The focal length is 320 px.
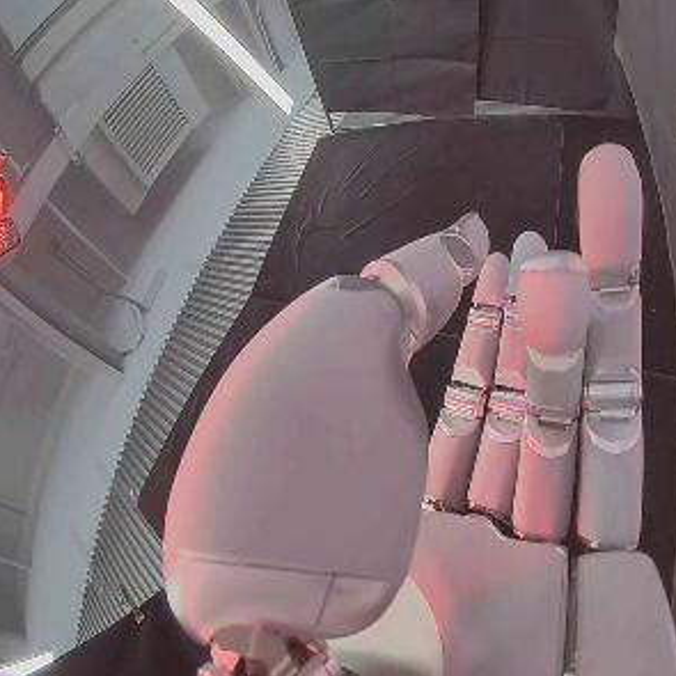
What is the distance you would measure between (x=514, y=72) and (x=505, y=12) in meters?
0.183

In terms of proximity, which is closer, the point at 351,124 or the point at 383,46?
the point at 383,46

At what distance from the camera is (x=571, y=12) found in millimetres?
549

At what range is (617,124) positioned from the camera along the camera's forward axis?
0.701 m

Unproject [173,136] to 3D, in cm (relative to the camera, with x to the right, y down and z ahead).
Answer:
(-114.8, -104.6, 181.5)

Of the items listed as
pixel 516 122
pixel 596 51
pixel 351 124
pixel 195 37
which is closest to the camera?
pixel 596 51

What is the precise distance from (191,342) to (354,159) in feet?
3.203

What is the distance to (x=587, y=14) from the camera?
52.2 centimetres

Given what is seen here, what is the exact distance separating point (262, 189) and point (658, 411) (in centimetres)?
180.0

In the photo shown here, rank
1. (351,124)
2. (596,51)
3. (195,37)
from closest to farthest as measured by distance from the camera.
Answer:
(596,51), (351,124), (195,37)

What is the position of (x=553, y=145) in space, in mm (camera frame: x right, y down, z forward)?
(707, -535, 804)

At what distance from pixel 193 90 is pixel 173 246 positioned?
36.05 inches

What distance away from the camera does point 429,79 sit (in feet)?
3.137

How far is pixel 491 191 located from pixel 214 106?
2080 mm

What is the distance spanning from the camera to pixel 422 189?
100.9cm

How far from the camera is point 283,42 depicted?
2100 mm

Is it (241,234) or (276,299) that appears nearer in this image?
(276,299)

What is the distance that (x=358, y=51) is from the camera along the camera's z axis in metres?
0.997

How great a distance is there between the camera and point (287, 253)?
1.233 metres

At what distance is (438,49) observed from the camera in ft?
2.793

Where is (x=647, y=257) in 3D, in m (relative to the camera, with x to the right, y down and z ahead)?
(0.814, -0.175, 0.547)

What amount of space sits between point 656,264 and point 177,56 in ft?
8.685
